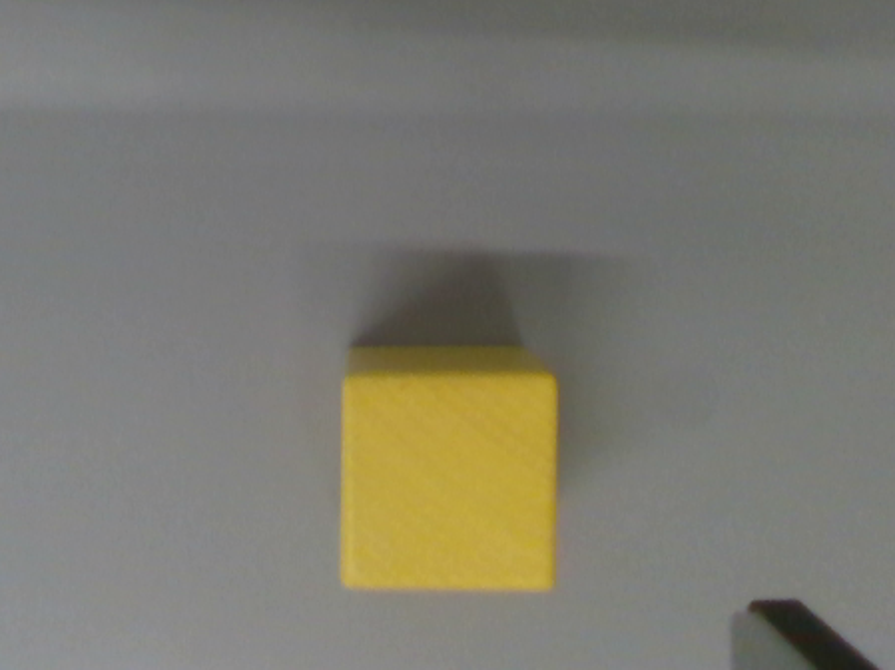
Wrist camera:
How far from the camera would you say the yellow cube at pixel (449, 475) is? The camera is 24.7 centimeters from the yellow cube at pixel (449, 475).
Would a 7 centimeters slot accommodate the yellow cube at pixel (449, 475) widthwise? Yes.
